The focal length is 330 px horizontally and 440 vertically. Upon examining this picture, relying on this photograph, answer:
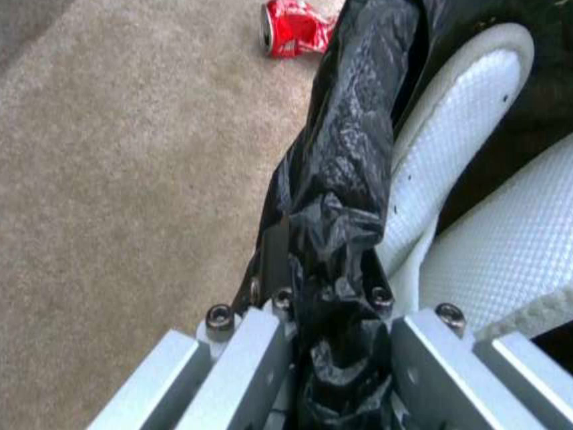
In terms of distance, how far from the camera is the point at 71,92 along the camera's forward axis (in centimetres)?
41.3

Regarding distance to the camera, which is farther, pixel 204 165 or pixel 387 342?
pixel 204 165

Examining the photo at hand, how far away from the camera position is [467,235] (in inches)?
7.33

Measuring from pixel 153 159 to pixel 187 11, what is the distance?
8.16 inches

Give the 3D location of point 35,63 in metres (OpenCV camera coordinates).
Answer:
(-0.323, -0.146, 0.415)

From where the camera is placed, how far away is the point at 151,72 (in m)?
0.45

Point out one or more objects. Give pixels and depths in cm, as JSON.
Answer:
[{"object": "crushed red wrapper", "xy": [292, 28], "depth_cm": 47.7}]

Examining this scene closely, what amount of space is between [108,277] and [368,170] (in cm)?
32.5

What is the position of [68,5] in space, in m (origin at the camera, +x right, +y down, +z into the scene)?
(-0.309, -0.223, 0.458)

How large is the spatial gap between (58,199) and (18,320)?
10.4cm

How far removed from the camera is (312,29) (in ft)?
1.60

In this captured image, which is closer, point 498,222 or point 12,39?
point 498,222

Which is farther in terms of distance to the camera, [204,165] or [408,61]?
[204,165]

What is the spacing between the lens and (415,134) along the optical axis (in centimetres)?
16.4

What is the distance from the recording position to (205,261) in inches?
14.96

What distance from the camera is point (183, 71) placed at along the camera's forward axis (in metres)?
0.46

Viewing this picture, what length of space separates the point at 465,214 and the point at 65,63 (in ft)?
1.58

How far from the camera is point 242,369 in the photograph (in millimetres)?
76
